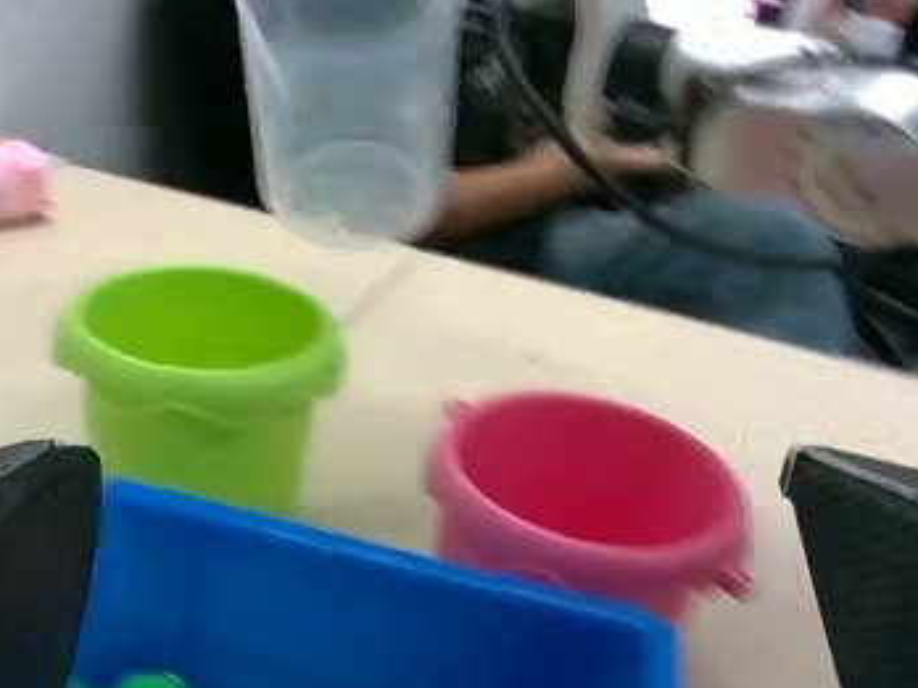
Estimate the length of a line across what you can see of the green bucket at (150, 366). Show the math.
Real span ≈ 9.9 cm
Edge pixels: (56, 344), (312, 405)
Span in pixels = sqrt((312 - 56)^2 + (405 - 344)^2) = 263 px
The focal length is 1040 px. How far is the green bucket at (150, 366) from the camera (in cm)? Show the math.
Distance = focal length * real span / span in pixels = 1040 * 9.9 / 263 = 39.1 cm
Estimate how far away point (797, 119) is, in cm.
36.1
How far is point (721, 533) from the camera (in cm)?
33.3
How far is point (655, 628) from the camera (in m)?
0.295
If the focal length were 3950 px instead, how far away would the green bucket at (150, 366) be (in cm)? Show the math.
Distance = focal length * real span / span in pixels = 3950 * 9.9 / 263 = 148.7 cm
